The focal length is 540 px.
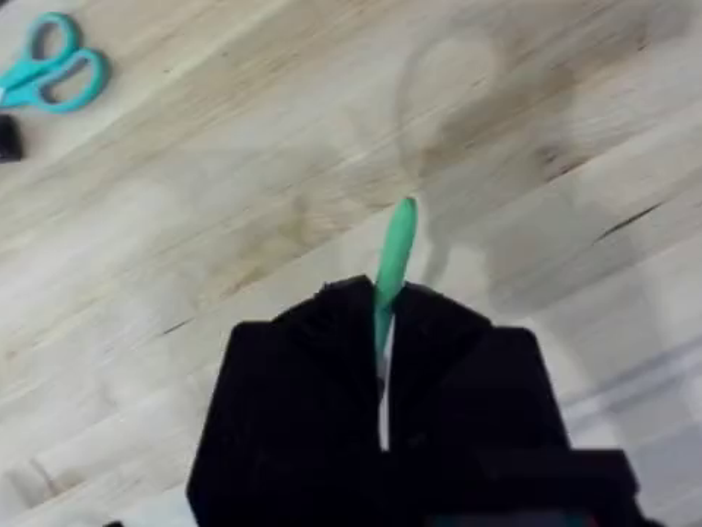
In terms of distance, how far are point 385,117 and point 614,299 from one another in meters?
0.24

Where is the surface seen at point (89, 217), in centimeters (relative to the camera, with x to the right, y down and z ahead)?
(-23.7, -4.2, 49.9)

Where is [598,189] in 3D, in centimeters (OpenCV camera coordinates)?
(19.5, -5.8, 41.1)

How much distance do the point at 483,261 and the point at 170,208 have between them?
0.28m

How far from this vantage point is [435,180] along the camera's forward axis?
17.09 inches

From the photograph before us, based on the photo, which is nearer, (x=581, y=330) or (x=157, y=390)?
(x=581, y=330)

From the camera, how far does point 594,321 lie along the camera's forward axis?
43.1 centimetres

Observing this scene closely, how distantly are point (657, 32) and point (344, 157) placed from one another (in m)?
0.25

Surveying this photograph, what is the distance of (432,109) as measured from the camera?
424 mm

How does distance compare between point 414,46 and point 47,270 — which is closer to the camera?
point 414,46

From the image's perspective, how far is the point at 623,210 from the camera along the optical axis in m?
0.41

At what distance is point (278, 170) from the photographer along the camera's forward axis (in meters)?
0.46

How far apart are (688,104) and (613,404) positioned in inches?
9.70

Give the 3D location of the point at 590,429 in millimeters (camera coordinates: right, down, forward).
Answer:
(204, 142, 448)

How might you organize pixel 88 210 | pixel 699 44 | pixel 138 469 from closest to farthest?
pixel 699 44 → pixel 88 210 → pixel 138 469

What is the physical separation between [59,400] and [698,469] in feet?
1.93

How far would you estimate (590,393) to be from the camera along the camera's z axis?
44.3 centimetres

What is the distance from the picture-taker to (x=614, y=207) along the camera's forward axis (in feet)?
1.35

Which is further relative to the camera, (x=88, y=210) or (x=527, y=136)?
(x=88, y=210)

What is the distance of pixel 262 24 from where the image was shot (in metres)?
0.44

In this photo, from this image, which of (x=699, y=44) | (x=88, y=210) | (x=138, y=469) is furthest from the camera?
(x=138, y=469)

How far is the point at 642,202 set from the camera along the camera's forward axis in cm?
40.7

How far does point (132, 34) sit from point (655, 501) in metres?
0.60
